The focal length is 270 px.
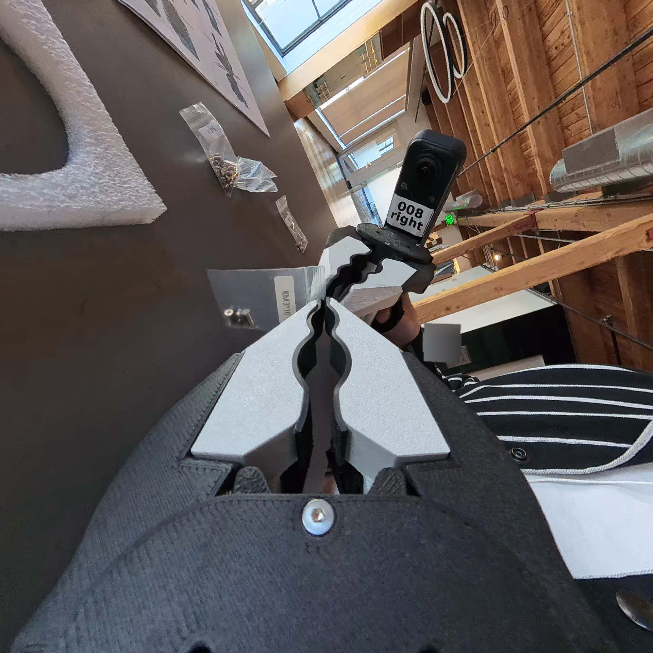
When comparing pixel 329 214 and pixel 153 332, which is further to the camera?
pixel 329 214

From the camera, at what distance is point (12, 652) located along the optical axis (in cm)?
6.5

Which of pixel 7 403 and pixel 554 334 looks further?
pixel 554 334

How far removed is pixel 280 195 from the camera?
33.3 cm

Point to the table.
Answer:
(106,318)

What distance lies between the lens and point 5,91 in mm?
104

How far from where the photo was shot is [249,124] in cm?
32.0

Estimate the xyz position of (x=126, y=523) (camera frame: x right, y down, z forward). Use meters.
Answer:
(-0.039, 0.038, 0.053)

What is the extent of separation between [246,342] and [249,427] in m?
0.117

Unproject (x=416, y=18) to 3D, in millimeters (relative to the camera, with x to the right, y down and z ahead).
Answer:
(1560, -5359, 4767)

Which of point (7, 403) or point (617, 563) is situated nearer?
point (7, 403)

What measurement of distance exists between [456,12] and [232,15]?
710.5 centimetres

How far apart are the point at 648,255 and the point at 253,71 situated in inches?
164.45

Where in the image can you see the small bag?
(261, 300)

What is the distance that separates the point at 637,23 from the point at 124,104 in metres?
4.151

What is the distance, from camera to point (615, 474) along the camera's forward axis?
188 millimetres

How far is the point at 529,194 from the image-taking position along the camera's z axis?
4810 millimetres

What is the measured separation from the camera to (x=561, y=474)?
0.646 ft

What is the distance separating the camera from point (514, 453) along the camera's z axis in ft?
0.718
